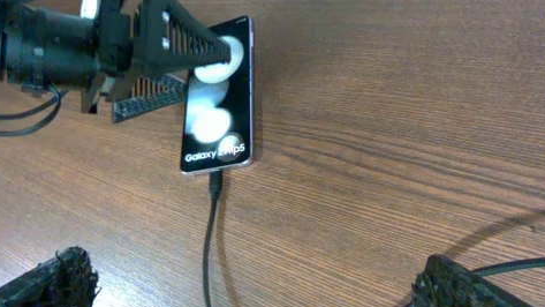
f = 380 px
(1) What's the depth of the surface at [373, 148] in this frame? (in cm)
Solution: 28.1
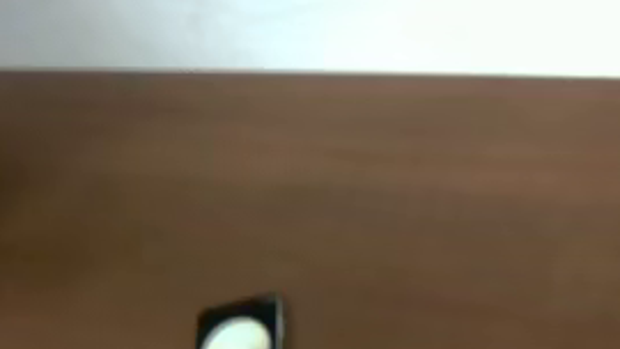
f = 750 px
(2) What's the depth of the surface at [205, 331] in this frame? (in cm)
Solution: 61.9
